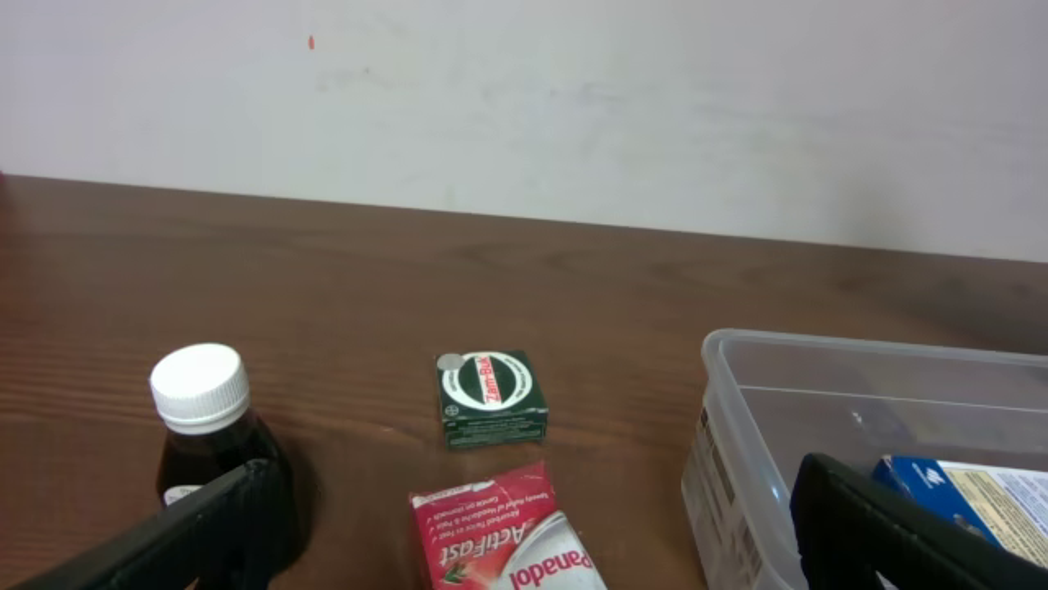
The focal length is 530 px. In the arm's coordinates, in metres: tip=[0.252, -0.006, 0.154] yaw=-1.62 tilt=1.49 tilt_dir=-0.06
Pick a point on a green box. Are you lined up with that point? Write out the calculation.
Green box: pixel (490, 395)
Where the gripper would land if lowered straight down: below the picture
Gap right in the picture: about -0.005 m
Gap up in the picture: about 0.181 m
Picture right, in the arm's axes = (cos(yaw), sin(yaw)) = (cos(-1.62), sin(-1.62)) = (-0.049, -0.999)
Picture up, in the arm's axes = (-sin(yaw), cos(yaw)) = (0.999, -0.049)
Move = gap right * picture right + gap up * picture up = -0.005 * (-0.049, -0.999) + 0.181 * (0.999, -0.049) = (0.181, -0.004) m
New position = tip + move = (0.252, -0.006) + (0.181, -0.004) = (0.433, -0.010) m
Distance to move = sqrt(0.181^2 + (-0.004)^2) = 0.181 m
Lined up (within 0.02 m)? 0.181 >= 0.02, so no
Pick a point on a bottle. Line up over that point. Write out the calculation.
Bottle: pixel (208, 443)
Where the gripper would land if lowered straight down: below the picture
Gap right in the picture: about -0.109 m
Gap up in the picture: about 0.076 m
Picture right, in the arm's axes = (cos(yaw), sin(yaw)) = (cos(-1.62), sin(-1.62)) = (-0.049, -0.999)
Picture up, in the arm's axes = (-sin(yaw), cos(yaw)) = (0.999, -0.049)
Move = gap right * picture right + gap up * picture up = -0.109 * (-0.049, -0.999) + 0.076 * (0.999, -0.049) = (0.081, 0.105) m
New position = tip + move = (0.252, -0.006) + (0.081, 0.105) = (0.333, 0.099) m
Distance to move = sqrt(0.081^2 + 0.105^2) = 0.133 m
Lined up before moving (within 0.02 m)? 0.133 >= 0.02, so no
